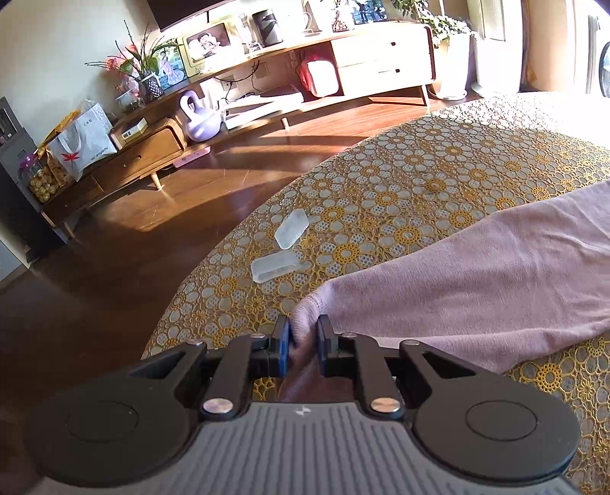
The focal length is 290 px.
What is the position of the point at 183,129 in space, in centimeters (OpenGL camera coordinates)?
(-58.7, 62.2, -123.0)

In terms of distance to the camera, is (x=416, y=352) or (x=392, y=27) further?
(x=392, y=27)

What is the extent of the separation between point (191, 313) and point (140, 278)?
961 millimetres

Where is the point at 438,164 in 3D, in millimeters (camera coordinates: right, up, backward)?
(130, 86, -242)

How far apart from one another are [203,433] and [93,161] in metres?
1.588

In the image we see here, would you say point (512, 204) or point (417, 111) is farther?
point (417, 111)

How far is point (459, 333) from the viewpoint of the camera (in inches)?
5.45

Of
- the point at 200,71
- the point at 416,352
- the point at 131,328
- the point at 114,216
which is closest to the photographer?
the point at 416,352

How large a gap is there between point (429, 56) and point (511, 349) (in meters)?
1.496

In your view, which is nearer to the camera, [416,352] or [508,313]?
[416,352]

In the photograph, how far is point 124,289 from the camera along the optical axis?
3.239ft

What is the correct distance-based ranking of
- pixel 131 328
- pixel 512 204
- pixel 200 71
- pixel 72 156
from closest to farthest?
pixel 512 204, pixel 131 328, pixel 72 156, pixel 200 71

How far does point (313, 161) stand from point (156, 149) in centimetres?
79.2

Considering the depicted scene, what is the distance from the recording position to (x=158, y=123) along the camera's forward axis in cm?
120.2

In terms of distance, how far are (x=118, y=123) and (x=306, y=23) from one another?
112.4 cm

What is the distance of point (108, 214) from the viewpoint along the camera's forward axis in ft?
4.929

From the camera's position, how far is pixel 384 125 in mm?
1259

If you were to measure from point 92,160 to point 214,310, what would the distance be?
145.1 cm

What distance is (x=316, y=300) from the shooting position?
14.7cm

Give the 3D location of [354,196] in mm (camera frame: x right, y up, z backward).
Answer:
(45, 51, -243)

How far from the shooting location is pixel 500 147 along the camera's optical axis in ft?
0.777

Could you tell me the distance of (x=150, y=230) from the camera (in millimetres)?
1214

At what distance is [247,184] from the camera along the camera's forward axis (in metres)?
1.213
